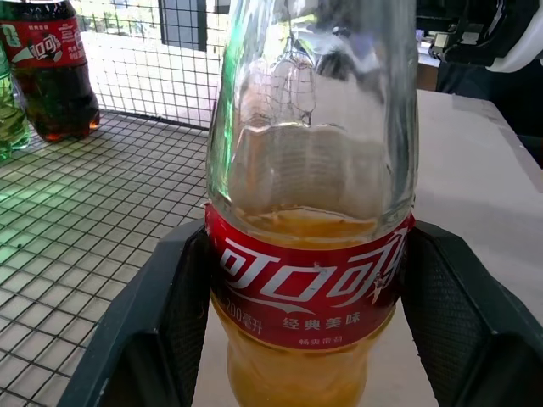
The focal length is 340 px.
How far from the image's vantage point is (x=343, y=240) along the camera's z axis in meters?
0.07

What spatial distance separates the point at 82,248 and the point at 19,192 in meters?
0.09

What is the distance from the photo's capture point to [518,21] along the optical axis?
0.538ft

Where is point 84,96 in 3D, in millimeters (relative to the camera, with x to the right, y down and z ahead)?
(-165, -97, 296)

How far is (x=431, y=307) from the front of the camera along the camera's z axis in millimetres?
72

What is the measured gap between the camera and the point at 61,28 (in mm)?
257

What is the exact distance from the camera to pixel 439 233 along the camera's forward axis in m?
0.08

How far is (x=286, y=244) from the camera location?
0.07 metres

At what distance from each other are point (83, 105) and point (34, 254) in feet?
0.53

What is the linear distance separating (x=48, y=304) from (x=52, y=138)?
0.20 metres

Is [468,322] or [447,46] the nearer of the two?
[468,322]

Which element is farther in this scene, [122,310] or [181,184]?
[181,184]

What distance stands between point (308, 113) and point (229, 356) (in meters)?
0.07

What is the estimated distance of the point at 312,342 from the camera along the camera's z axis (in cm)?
7.5

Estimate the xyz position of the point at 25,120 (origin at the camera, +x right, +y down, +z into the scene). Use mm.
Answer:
(-212, -73, 287)

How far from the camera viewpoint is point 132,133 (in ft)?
1.08

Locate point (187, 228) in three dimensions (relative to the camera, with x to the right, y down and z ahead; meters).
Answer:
(-0.021, 0.006, 0.084)

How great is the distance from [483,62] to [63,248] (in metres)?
0.26

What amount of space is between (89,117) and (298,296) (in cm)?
31.1

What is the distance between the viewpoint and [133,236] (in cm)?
20.7

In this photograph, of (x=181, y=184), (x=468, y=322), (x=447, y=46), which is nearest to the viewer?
(x=468, y=322)

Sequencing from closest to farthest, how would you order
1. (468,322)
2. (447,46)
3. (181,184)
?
(468,322) < (447,46) < (181,184)

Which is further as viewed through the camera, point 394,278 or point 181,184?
point 181,184
